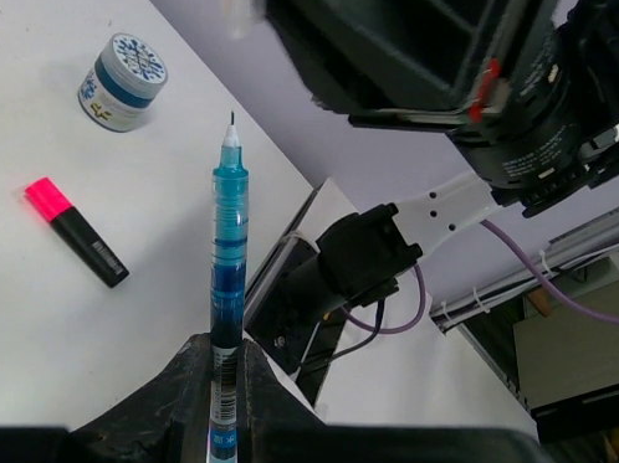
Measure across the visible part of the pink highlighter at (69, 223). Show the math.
True span ≈ 10.4 cm
Endpoints: (33, 183), (120, 281)
Apparent span = √((120 - 33)² + (281 - 183)²) = 131 px
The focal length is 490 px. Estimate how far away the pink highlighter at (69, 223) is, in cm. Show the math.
Depth = focal length · true span / apparent span = 490 · 10.4 / 131 = 38.9 cm
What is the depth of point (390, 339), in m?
0.687
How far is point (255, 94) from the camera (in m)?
0.737
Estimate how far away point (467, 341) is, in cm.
86.8
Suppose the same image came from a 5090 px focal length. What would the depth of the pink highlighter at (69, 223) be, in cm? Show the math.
Depth = focal length · true span / apparent span = 5090 · 10.4 / 131 = 404.1 cm
